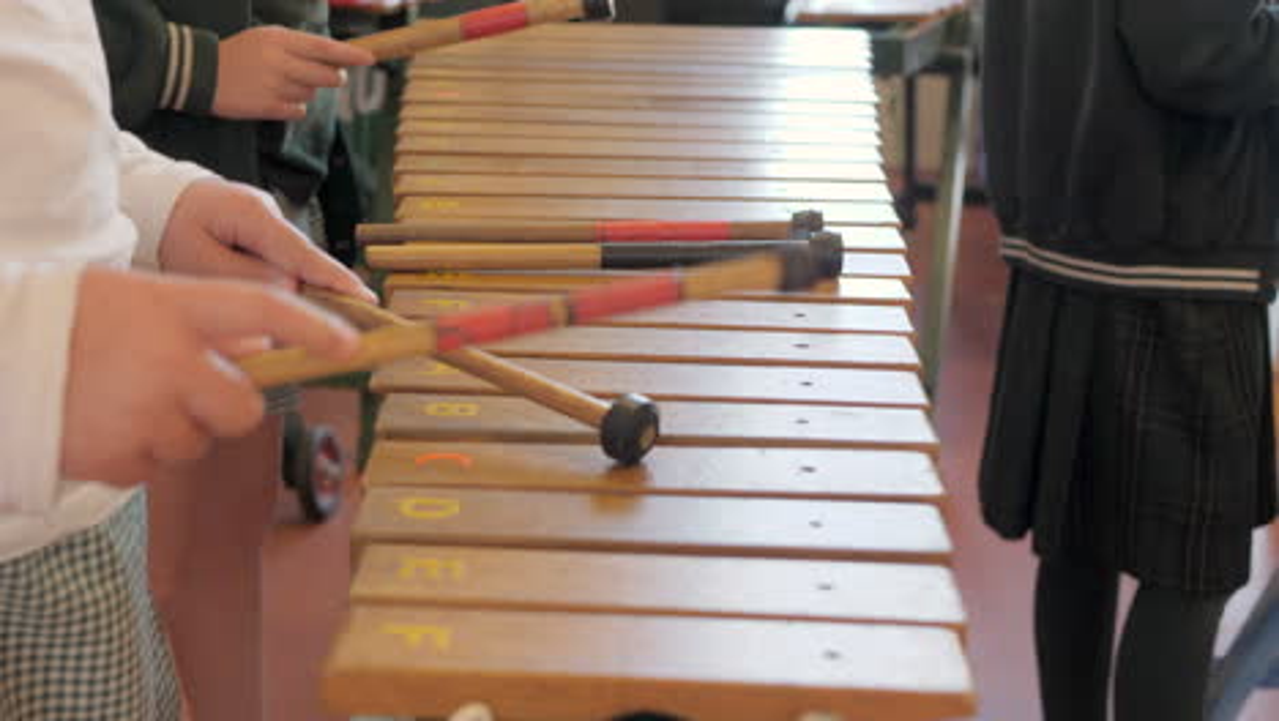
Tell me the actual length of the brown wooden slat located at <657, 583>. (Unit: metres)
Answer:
0.334 m
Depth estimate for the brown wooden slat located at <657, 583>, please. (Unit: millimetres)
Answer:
1366 mm
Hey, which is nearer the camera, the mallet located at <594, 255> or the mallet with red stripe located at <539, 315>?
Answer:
the mallet with red stripe
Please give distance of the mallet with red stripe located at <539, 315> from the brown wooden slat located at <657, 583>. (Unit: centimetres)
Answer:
17.3 cm
